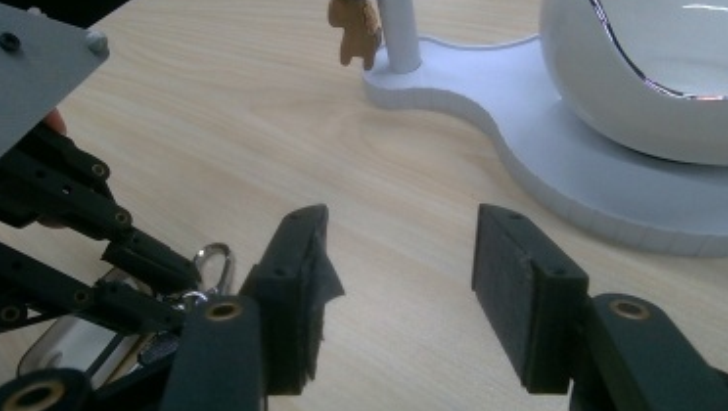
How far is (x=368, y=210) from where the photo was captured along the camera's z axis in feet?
0.74

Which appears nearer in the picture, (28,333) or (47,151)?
(47,151)

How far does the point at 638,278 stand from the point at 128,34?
463 millimetres

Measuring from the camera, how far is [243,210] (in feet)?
0.80

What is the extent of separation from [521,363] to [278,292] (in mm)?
46

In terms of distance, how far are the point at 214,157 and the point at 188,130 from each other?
42mm

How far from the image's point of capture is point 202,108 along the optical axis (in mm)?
313

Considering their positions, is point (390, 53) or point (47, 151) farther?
point (390, 53)

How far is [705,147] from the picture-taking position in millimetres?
154

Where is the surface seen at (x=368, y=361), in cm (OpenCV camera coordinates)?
(0.2, 6.6, 17.8)

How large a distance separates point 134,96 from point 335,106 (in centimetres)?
17.8

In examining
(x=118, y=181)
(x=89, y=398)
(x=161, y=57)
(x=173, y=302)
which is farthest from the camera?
(x=161, y=57)

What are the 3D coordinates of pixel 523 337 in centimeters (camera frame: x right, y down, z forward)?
(2.9, 2.4, 7.6)

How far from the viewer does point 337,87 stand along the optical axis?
29.7cm

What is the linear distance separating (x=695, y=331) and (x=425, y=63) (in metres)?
0.20

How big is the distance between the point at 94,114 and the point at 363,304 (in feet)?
0.94

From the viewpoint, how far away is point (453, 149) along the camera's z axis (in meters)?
0.24

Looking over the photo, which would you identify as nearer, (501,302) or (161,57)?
(501,302)

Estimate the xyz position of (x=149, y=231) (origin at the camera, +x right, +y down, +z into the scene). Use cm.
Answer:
(-12.6, 1.6, 24.9)

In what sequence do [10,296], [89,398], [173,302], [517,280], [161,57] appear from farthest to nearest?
[161,57] → [173,302] → [10,296] → [517,280] → [89,398]

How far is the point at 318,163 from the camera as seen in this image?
25.5 centimetres

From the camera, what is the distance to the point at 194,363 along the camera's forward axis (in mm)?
58

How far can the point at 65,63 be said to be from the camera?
13.7 centimetres
